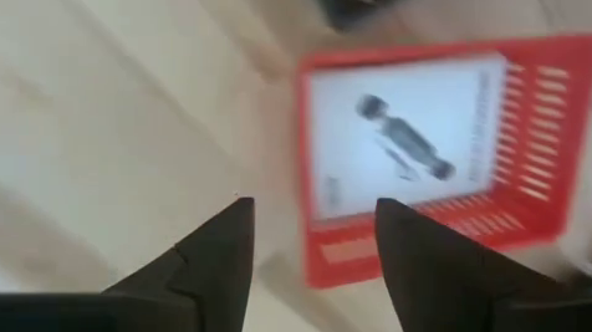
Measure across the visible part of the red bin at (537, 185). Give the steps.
True size ≈ 15.0 cm
Edges: (300, 171), (580, 152)
Size in the image = sqrt((580 - 300)^2 + (171 - 152)^2) = 281 px
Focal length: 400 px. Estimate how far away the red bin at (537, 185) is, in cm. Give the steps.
Depth = focal length * true size / size in the image = 400 * 15.0 / 281 = 21.4 cm
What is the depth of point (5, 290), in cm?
21.8
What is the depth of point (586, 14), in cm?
25.3
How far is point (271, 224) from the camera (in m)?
0.245
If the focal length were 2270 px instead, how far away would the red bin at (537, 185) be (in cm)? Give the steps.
Depth = focal length * true size / size in the image = 2270 * 15.0 / 281 = 121.2 cm
